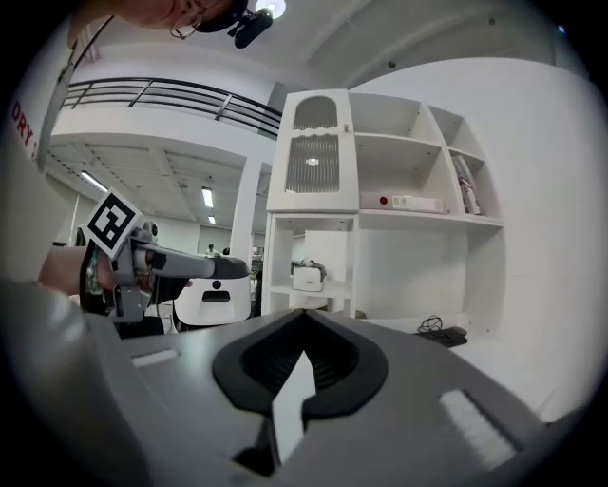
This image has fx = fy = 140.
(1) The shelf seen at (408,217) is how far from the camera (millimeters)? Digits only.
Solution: 408
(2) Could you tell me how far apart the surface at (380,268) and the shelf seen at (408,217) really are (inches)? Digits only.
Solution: 23.2
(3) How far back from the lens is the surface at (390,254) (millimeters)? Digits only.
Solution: 850
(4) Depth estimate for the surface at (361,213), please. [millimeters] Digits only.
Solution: 423
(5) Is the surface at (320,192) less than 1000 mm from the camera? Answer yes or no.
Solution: Yes
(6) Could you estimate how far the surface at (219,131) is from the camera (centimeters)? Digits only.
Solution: 146.1
